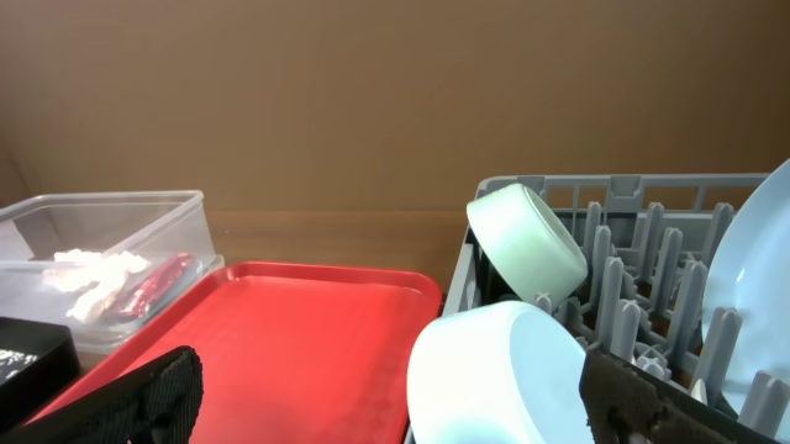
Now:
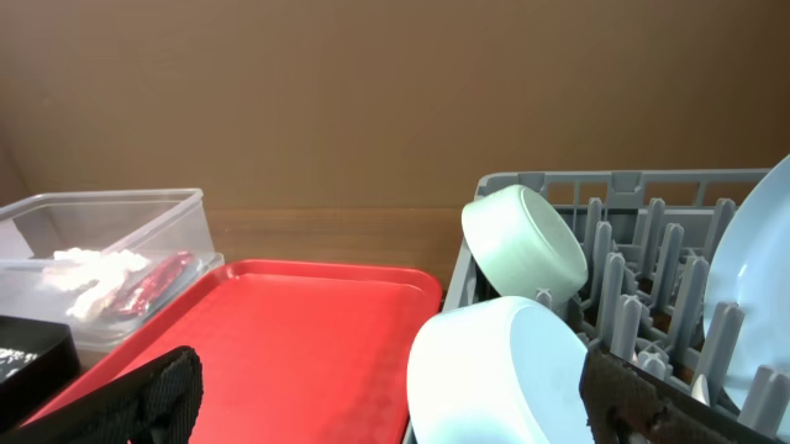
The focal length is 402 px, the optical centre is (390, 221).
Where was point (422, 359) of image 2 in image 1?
[422, 363]
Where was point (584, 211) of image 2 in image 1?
[583, 215]
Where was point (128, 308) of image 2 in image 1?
[129, 310]
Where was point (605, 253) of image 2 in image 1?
[604, 257]
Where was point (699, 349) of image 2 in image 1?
[697, 354]
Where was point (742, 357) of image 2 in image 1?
[740, 362]
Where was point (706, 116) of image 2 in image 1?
[705, 121]
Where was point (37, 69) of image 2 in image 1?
[39, 71]
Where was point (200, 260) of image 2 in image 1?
[200, 262]
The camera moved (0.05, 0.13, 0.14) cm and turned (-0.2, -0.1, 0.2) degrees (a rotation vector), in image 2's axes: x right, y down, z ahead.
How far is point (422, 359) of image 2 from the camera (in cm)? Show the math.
In image 1: (422, 363)
Lens distortion: small
Corrected for the turn = (422, 363) rotated by (0.2, 0.1, -0.2) degrees = (423, 361)
Parallax in y = 361 - 359 = 2 px, too small to triangulate
Depth by eye: about 19.8 cm
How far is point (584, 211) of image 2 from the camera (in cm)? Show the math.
In image 1: (583, 215)
Lens distortion: small
Corrected for the turn = (583, 215) rotated by (0.2, 0.1, -0.2) degrees = (584, 213)
Parallax in y = 213 - 211 = 2 px, too small to triangulate
Depth by eye: about 44.4 cm
